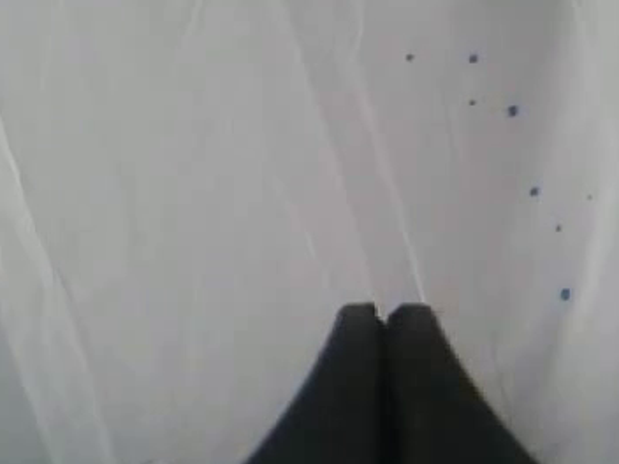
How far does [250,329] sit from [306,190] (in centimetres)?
14.2

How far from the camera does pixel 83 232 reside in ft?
2.692

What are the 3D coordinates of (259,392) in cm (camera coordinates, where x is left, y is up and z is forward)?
(4.6, -15.1, 85.0)

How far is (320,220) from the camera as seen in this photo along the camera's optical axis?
2.680 feet

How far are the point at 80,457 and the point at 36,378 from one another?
0.088 m

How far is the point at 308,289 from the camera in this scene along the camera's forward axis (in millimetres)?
830

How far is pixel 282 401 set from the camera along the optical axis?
85.0 centimetres

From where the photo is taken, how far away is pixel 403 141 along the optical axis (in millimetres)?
803

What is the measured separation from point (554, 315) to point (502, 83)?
235mm

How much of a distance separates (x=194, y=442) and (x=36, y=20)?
418 millimetres

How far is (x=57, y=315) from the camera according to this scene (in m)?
0.841

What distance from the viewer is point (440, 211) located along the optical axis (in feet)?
2.688

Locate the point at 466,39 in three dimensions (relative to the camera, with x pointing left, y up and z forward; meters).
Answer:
(-0.146, 0.179, 0.784)

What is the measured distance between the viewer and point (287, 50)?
78.0 centimetres

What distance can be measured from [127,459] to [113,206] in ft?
0.809

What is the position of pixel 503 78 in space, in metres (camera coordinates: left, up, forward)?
(-0.183, 0.144, 0.795)

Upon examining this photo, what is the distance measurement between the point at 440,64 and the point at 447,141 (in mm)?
73

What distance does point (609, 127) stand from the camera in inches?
32.00
